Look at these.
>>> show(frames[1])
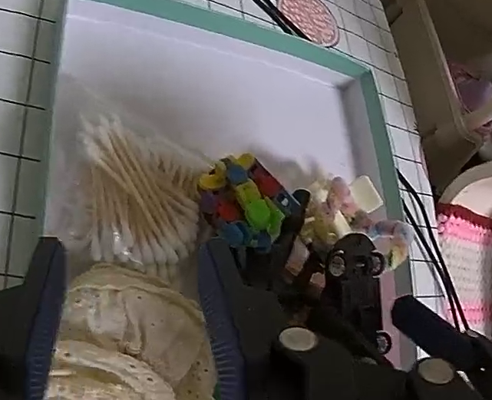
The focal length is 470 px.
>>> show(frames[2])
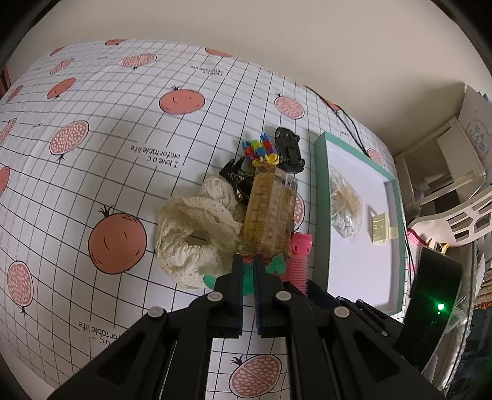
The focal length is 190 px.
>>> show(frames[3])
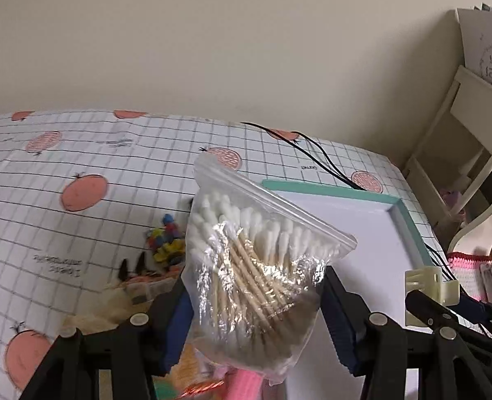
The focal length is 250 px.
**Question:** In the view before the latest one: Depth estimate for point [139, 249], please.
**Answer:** 16.6cm

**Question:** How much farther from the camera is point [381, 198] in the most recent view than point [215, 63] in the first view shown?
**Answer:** 5.1cm

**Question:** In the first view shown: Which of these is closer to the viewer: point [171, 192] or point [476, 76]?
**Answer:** point [171, 192]

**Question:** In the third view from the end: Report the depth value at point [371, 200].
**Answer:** 28.8cm

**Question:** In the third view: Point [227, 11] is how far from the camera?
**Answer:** 33.6cm

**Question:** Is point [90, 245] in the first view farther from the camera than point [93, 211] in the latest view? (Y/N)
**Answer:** N

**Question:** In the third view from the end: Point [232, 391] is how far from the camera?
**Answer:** 8.4cm

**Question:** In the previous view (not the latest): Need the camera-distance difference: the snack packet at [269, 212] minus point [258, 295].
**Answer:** 7.3cm

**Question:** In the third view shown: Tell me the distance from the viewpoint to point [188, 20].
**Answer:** 34.3cm

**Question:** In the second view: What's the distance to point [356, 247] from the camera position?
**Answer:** 25.8cm

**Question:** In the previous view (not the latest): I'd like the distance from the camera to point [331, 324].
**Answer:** 6.3cm

